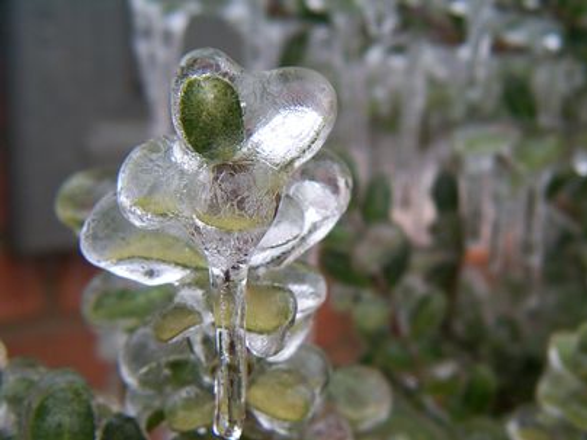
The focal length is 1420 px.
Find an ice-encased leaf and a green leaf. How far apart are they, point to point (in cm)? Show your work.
Ice-encased leaf: pixel (137, 247), depth ~ 23.3 cm
Green leaf: pixel (64, 421), depth ~ 24.9 cm
Difference in the image plane ~ 3.4 cm
Depth difference = 24.9 - 23.3 = 1.6 cm
Straight-line distance = sqrt(difference in the image plane**2 + depth difference**2) = sqrt(3.4**2 + 1.6**2) = 3.8 cm
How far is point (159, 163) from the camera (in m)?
0.216
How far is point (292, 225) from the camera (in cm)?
22.4
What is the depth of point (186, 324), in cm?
23.8
